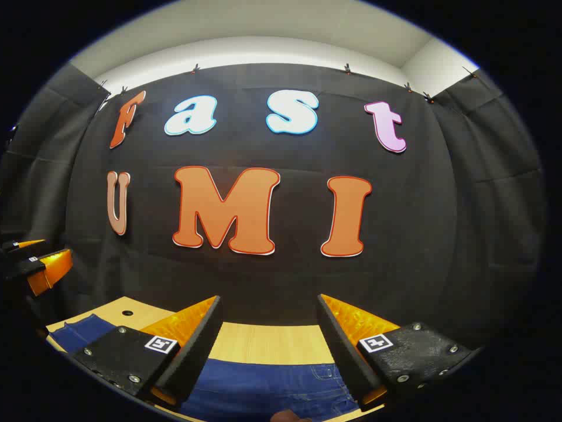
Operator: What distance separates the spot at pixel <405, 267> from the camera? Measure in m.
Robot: Looks like 0.682 m.
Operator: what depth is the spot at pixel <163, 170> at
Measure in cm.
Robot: Around 60.1 cm.
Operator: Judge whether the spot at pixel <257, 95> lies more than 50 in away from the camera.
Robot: no
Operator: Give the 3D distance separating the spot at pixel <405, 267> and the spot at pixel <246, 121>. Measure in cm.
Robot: Approximately 96.3 cm.
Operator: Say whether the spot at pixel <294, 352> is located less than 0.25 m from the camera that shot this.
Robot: no
